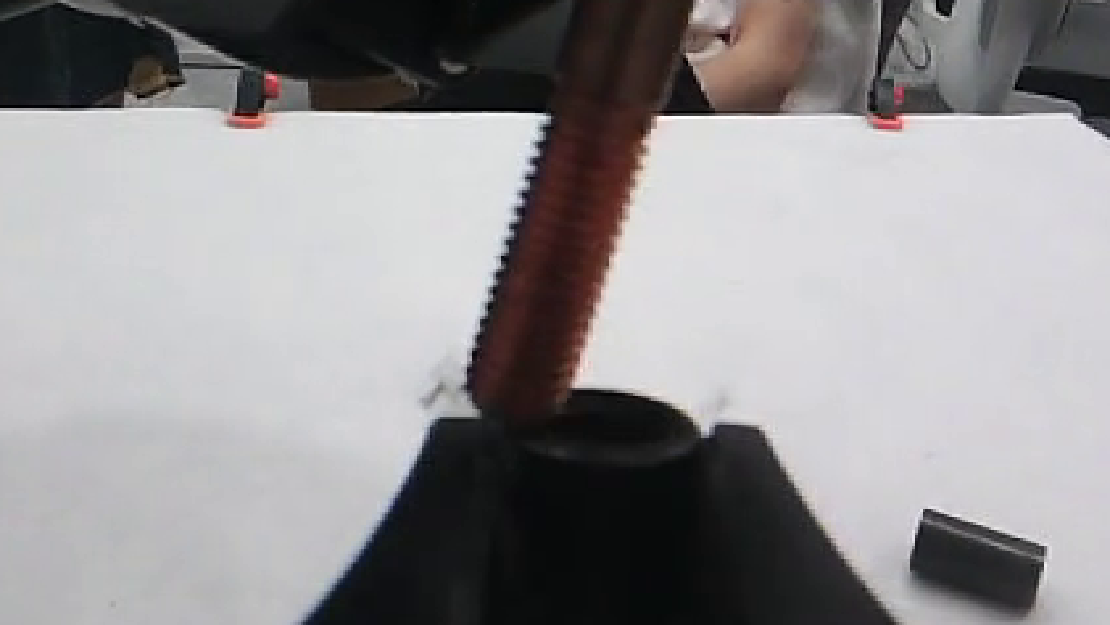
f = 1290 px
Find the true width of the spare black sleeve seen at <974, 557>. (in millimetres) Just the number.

20

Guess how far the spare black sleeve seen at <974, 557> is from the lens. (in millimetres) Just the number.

348

